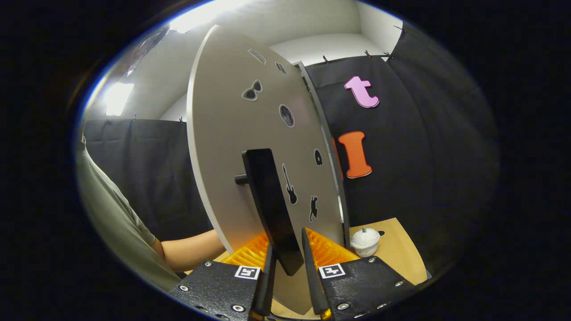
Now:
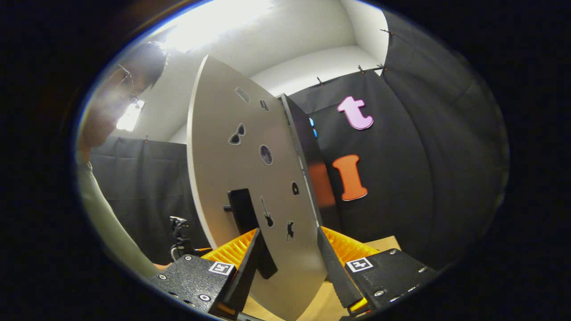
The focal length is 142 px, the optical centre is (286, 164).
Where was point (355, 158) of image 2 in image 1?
[361, 135]
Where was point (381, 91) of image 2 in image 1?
[387, 75]
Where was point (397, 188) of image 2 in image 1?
[400, 169]
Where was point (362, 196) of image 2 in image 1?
[366, 174]
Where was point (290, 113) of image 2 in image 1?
[309, 79]
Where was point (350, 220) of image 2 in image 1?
[354, 199]
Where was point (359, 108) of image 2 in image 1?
[366, 87]
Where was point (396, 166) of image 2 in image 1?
[399, 148]
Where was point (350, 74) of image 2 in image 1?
[357, 57]
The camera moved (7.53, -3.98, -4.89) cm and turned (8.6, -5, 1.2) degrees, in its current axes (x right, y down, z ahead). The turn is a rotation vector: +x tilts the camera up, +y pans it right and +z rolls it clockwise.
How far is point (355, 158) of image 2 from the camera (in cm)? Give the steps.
In image 1: (361, 135)
Lens distortion: too large to triangulate
Depth ≈ 64.9 cm
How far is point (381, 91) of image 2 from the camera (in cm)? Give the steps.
In image 1: (387, 75)
Lens distortion: too large to triangulate
Depth ≈ 59.9 cm
